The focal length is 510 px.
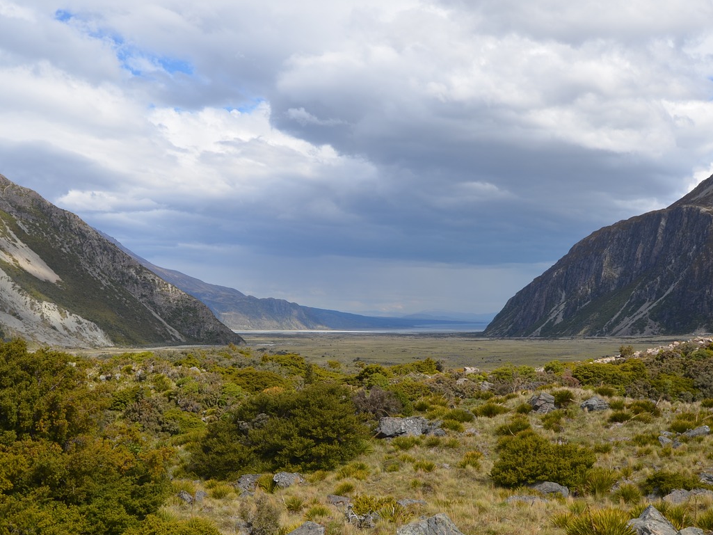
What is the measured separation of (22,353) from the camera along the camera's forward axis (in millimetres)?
17268

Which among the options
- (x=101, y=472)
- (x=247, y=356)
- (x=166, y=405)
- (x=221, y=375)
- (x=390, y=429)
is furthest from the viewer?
(x=247, y=356)

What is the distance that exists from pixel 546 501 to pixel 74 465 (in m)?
12.4

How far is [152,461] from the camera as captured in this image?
14900 mm

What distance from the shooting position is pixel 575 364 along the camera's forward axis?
1561 inches

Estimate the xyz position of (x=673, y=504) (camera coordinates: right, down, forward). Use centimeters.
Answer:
(762, 571, 1256)

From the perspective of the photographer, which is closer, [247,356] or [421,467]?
[421,467]

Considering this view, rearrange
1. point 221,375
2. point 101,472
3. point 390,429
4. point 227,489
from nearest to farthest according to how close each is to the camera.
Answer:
point 101,472 < point 227,489 < point 390,429 < point 221,375

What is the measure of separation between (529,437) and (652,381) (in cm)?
1353

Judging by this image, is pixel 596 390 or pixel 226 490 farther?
pixel 596 390

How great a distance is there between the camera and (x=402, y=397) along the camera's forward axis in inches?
1030

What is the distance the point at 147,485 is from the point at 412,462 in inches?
364

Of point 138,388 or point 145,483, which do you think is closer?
point 145,483

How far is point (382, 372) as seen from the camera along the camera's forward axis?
123 feet

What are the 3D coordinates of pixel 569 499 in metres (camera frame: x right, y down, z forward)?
(5.57, 6.12, 13.58)

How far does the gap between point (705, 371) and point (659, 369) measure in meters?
3.44

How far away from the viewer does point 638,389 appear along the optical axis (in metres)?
26.8

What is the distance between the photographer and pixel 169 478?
657 inches

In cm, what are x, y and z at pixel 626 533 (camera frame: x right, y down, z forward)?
(486, 481, 938)

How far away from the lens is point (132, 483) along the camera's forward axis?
13929 mm

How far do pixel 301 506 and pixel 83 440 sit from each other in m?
7.29

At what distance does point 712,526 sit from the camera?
10.7 metres

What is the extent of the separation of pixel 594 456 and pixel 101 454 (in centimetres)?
1515
